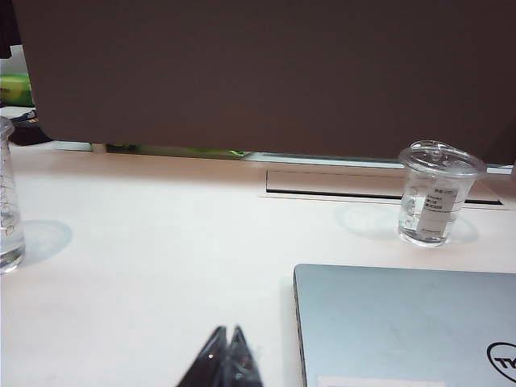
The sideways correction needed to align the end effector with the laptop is 0.125 metres to the right.
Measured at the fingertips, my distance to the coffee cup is 0.388 metres.
